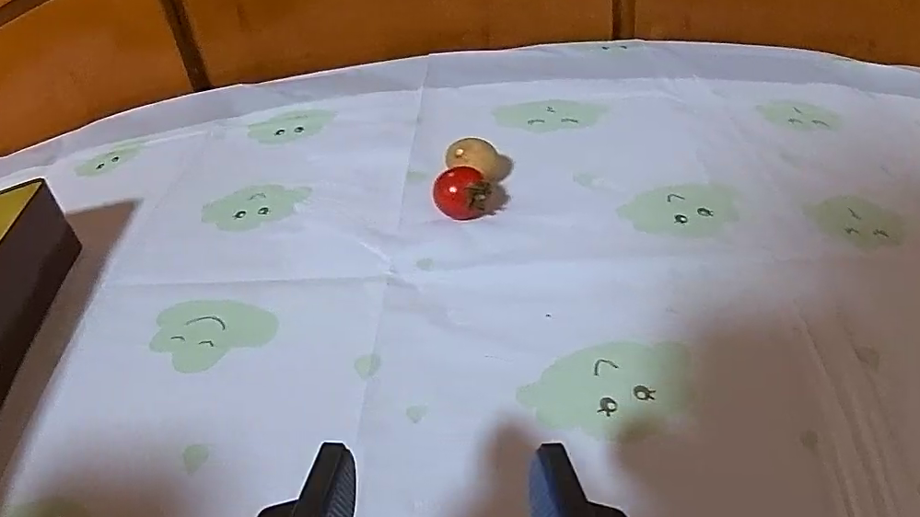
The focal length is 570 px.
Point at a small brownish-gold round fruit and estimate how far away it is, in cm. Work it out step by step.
Pixel: (471, 153)
Endpoints: (449, 148), (501, 165)
Size in pixels = √((501 - 449)² + (165 - 148)²) = 55 px
Actual size ≈ 2.9 cm
Depth = focal length × actual size / size in pixels = 570 × 2.9 / 55 = 30.1 cm
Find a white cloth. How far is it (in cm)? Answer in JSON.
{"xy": [833, 394], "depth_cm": 18.3}
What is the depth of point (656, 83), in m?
0.368
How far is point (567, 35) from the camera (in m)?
0.436
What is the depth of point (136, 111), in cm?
46.2
